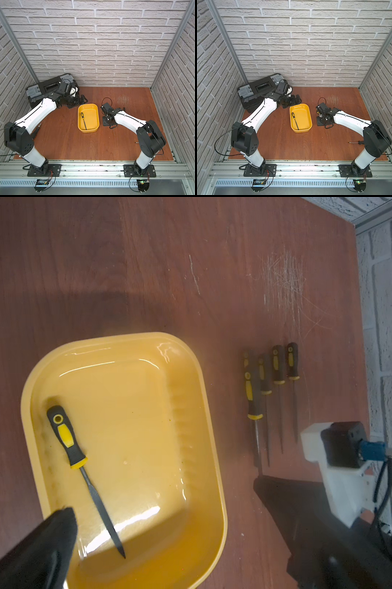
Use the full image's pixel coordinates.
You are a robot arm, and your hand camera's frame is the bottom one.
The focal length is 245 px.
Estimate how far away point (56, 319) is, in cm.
25.5
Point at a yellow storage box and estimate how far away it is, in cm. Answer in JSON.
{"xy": [142, 435], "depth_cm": 29.4}
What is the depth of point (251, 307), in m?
0.403
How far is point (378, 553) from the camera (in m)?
0.068
